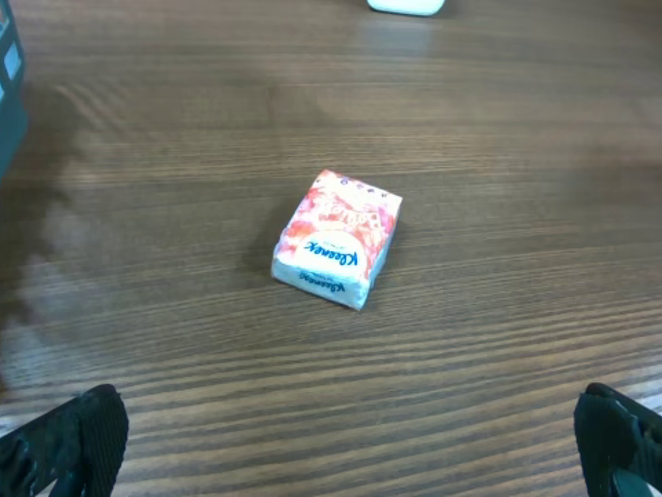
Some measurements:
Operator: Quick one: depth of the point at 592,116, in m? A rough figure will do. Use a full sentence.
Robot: The camera's distance to the point at 592,116 comes out to 0.42 metres.
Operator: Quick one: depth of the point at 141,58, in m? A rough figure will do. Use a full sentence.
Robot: The camera's distance to the point at 141,58 comes out to 0.35 metres.
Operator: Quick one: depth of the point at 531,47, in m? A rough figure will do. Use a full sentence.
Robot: The camera's distance to the point at 531,47 comes out to 0.48 metres.
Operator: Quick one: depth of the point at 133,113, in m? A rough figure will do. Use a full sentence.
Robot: The camera's distance to the point at 133,113 comes out to 0.32 metres.
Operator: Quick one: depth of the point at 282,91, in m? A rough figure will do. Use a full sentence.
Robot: The camera's distance to the point at 282,91 comes out to 0.36 metres.
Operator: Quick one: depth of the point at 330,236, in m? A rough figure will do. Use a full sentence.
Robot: The camera's distance to the point at 330,236 comes out to 0.24 metres.
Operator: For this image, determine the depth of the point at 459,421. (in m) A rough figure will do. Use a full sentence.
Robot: The z-distance from the camera to the point at 459,421 is 0.22 metres.
